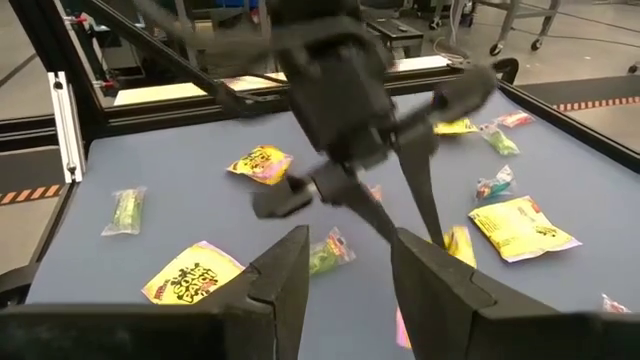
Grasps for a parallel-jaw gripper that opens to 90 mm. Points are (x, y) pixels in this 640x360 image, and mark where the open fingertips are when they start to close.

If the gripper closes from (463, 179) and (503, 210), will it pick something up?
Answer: Yes

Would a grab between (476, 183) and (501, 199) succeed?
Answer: Yes

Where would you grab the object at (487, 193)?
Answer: [[479, 176], [506, 203]]

